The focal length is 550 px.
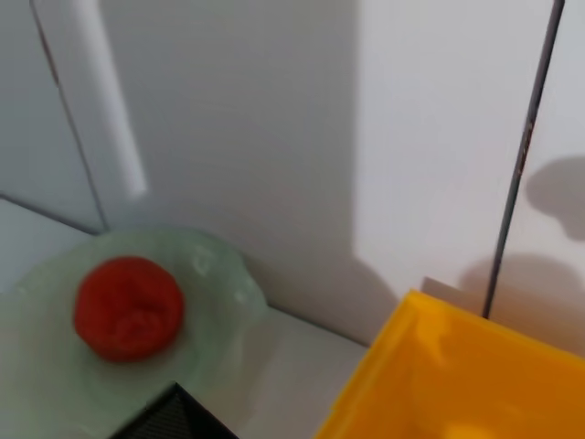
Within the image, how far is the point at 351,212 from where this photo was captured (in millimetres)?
410

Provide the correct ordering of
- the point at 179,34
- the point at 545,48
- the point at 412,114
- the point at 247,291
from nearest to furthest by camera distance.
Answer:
the point at 545,48 < the point at 412,114 < the point at 179,34 < the point at 247,291

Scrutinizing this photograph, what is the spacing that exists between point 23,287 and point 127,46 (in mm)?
268

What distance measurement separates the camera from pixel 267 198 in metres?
0.46

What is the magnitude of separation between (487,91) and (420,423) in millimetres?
250

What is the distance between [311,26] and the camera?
0.34m

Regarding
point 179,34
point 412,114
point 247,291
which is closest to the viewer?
point 412,114

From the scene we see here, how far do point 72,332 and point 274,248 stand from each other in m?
0.20

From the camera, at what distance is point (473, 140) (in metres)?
0.32

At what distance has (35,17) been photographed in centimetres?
49.2

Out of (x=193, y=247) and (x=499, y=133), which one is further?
(x=193, y=247)

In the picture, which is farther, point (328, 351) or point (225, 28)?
point (328, 351)

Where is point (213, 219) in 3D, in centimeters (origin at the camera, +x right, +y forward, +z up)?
(-8.0, 51.9, 0.2)

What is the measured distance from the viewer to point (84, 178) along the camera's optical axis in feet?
1.99

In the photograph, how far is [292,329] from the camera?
1.673 ft

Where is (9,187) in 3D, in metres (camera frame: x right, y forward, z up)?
(-0.373, 0.721, 0.044)

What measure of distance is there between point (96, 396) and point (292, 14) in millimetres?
338

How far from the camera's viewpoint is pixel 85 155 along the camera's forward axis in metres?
0.58

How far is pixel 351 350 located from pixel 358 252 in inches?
4.20

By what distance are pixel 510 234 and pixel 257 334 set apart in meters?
0.25

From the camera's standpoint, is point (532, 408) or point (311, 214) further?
point (311, 214)

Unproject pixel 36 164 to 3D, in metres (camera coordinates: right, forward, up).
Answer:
(-0.304, 0.647, 0.066)

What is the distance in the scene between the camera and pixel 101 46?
1.531ft
